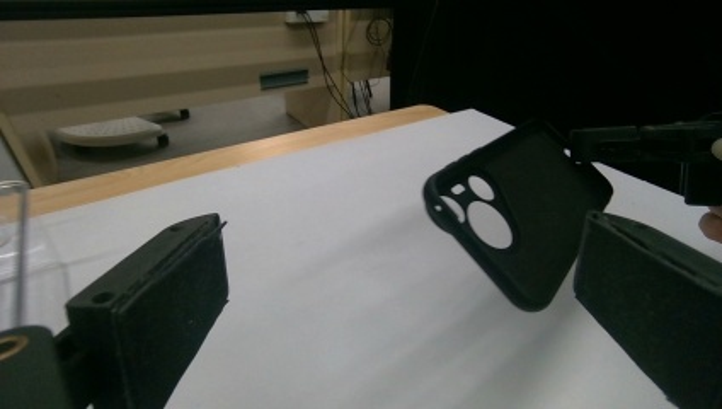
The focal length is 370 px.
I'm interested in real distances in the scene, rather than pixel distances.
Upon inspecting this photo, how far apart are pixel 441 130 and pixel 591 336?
35.0 centimetres

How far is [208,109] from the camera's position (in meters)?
2.13

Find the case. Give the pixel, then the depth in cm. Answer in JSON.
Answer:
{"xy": [518, 212], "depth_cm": 20.8}

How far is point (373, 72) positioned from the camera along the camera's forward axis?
1.72m

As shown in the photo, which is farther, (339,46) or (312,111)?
(312,111)

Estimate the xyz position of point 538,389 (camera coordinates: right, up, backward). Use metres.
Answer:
(0.108, -0.113, -0.224)

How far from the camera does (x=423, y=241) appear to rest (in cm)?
33.4

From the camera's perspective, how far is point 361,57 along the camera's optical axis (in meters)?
1.64

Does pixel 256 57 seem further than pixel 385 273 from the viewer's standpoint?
Yes

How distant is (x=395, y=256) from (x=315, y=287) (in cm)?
7.5

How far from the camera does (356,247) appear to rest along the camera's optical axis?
322 mm

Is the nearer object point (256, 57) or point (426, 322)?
point (426, 322)

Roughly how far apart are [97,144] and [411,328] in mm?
1811

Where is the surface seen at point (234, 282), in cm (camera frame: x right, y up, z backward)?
(-9.8, -5.9, -28.3)

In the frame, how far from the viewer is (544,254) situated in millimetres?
194

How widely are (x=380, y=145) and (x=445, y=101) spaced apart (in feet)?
3.50

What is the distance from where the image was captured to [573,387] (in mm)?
226

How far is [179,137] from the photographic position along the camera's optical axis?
1829mm
